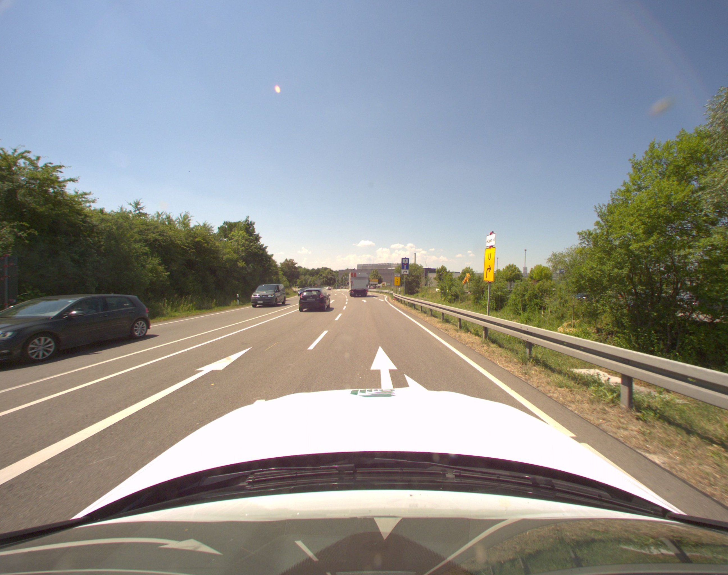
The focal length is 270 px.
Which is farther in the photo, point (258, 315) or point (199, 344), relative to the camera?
point (258, 315)

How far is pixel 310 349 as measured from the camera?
6701mm

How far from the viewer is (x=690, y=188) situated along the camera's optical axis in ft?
30.9

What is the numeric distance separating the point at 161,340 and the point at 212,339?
5.28ft

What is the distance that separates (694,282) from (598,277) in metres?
3.67

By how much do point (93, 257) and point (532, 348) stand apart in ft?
64.4

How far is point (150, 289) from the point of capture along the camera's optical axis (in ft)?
59.2

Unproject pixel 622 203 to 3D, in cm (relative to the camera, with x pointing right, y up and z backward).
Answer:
(1222, 390, -1315)

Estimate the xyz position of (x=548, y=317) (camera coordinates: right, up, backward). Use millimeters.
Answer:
(14308, -2522, -21788)

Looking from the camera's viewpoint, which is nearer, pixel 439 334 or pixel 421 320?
pixel 439 334

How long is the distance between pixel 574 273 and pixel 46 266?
27125 mm

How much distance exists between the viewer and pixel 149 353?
21.1 ft

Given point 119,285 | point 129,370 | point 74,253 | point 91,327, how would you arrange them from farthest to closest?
point 119,285, point 74,253, point 91,327, point 129,370

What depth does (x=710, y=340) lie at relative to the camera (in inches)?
434

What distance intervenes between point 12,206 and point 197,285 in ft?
41.2

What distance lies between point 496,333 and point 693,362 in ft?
34.4

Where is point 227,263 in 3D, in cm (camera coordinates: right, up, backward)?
(-1516, 235, -2917)

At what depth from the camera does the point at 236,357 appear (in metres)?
6.02

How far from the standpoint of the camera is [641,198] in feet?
31.1

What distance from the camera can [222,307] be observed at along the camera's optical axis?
22.8 meters

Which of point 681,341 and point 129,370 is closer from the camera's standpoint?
point 129,370

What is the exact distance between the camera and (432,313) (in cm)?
1393

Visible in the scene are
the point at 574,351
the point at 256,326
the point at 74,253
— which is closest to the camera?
the point at 574,351
